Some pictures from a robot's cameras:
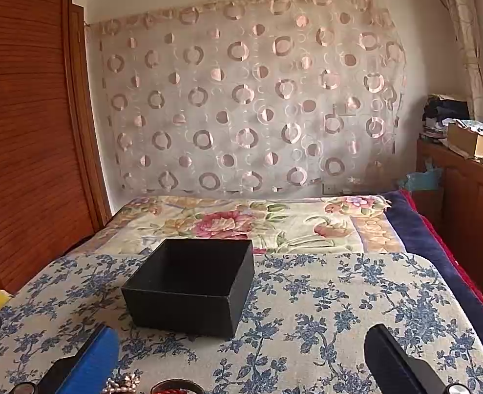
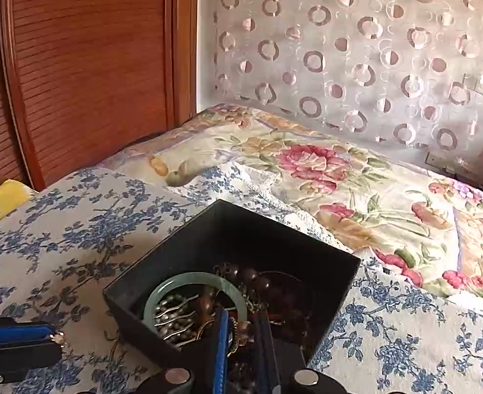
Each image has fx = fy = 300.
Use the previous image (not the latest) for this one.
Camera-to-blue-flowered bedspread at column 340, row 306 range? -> 0.331 metres
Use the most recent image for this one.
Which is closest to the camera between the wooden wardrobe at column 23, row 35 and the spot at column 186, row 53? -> The wooden wardrobe at column 23, row 35
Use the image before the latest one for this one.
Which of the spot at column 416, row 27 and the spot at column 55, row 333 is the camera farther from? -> The spot at column 416, row 27
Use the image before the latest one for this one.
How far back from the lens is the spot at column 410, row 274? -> 0.372 metres
